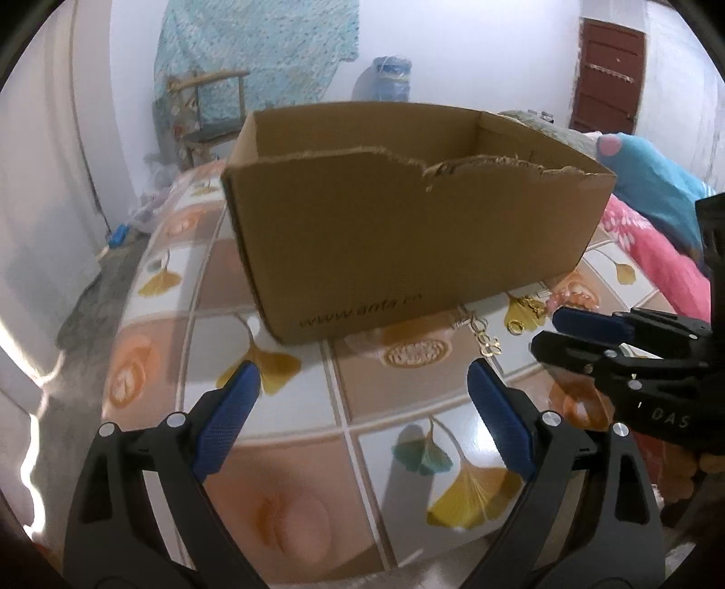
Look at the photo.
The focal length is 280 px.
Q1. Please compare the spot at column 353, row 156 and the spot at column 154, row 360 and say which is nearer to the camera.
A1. The spot at column 353, row 156

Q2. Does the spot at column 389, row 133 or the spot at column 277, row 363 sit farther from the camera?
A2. The spot at column 389, row 133

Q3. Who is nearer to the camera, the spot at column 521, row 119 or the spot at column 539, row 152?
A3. The spot at column 539, row 152

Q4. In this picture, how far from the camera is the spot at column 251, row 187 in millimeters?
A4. Around 94 millimeters

